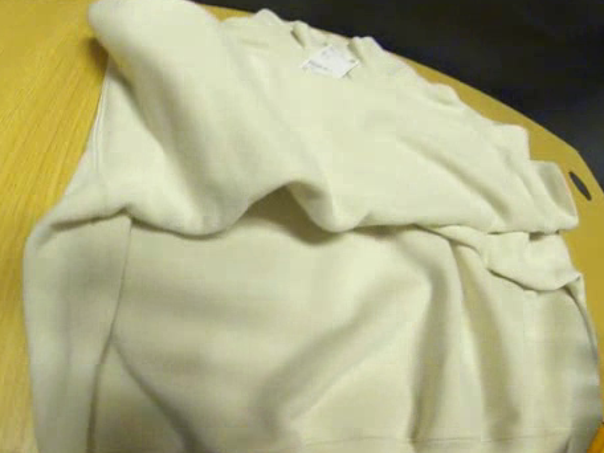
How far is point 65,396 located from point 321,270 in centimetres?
14.1

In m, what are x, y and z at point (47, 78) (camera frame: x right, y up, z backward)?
(-0.175, 0.138, -0.263)

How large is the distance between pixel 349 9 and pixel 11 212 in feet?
1.471

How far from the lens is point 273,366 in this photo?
0.175 metres

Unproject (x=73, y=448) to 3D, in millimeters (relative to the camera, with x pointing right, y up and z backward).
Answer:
(-79, -94, -120)

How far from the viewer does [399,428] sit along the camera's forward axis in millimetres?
182

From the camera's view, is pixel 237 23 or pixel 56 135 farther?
pixel 237 23

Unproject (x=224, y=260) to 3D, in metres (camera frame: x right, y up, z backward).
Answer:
(-0.037, -0.018, -0.201)

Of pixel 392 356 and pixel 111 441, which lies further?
pixel 392 356

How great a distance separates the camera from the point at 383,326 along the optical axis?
211 millimetres

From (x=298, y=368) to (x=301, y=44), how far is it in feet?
1.157

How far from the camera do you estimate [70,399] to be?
5.13 inches

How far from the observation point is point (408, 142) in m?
0.329

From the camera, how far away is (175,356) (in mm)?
161

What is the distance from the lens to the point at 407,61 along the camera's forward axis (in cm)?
47.5

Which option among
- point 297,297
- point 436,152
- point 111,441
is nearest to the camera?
point 111,441

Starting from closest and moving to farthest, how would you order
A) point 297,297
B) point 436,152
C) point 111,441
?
1. point 111,441
2. point 297,297
3. point 436,152

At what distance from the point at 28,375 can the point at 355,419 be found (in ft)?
0.484

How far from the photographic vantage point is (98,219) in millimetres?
184

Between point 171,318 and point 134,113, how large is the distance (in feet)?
0.507

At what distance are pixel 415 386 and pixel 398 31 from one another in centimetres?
43.4

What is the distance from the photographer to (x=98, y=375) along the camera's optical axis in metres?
0.143

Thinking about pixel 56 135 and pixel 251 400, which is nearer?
pixel 251 400
